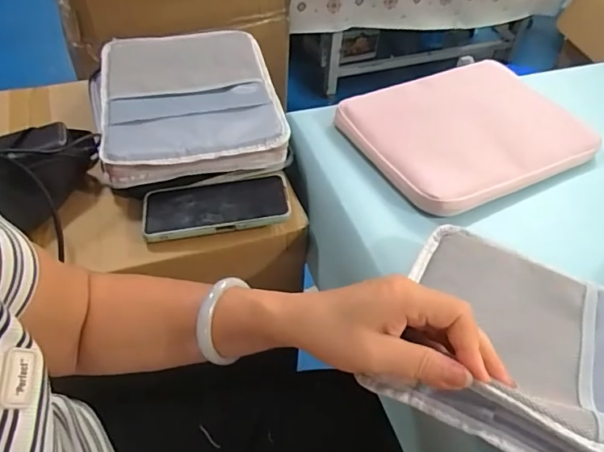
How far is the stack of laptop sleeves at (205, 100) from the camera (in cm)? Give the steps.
Edges: (97, 124), (289, 125)
True span ~ 25.9 cm
Span in pixels = sqrt((289 - 97)**2 + (125 - 124)**2) = 192 px
Focal length ~ 490 px
Distance = focal length * true span / span in pixels = 490 * 25.9 / 192 = 66.1 cm
